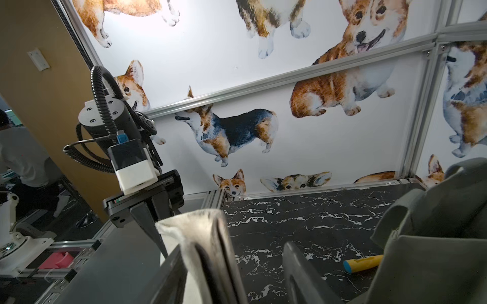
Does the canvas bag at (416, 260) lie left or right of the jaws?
right

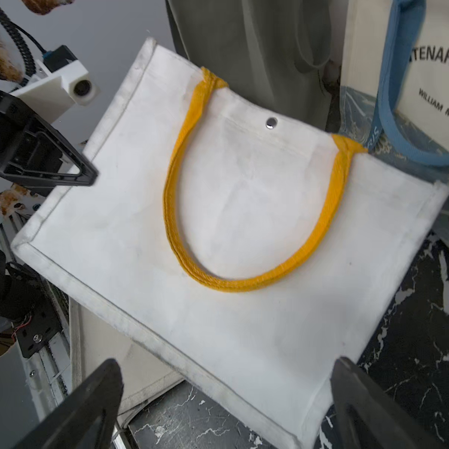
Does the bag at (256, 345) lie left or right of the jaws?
right

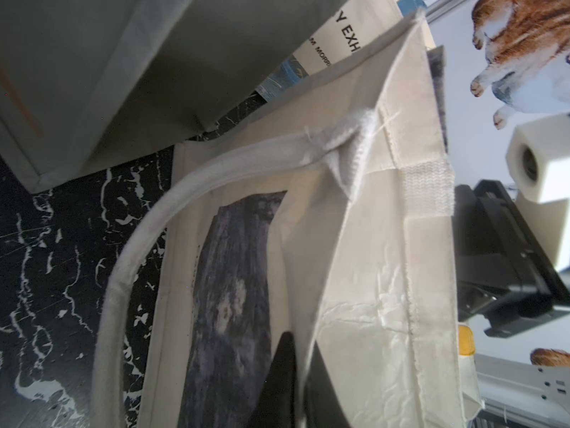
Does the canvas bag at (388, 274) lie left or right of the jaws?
right

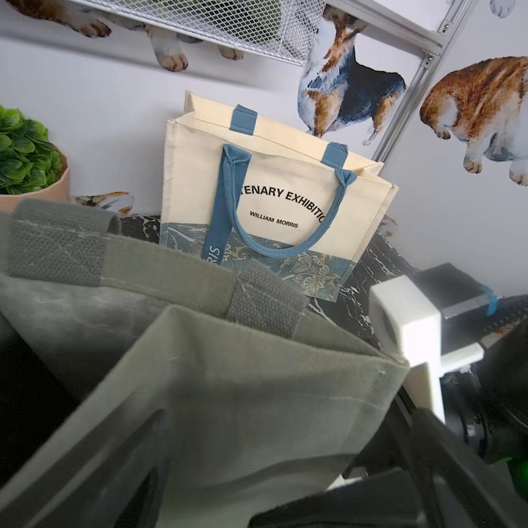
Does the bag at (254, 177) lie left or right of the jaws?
left

